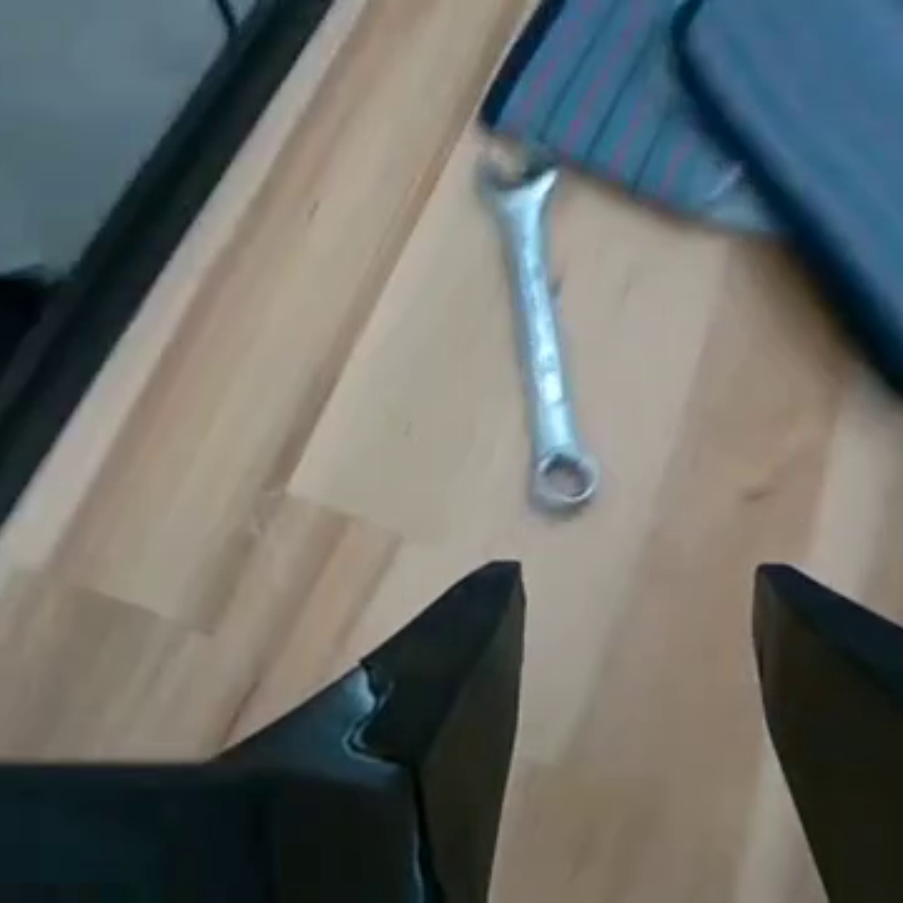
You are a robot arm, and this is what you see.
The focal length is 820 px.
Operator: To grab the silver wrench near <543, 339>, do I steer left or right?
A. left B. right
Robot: A
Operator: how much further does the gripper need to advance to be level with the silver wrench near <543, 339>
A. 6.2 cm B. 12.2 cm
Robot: B
